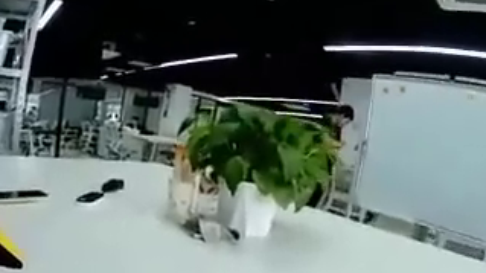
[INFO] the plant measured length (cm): 35.6
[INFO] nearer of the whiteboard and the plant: plant
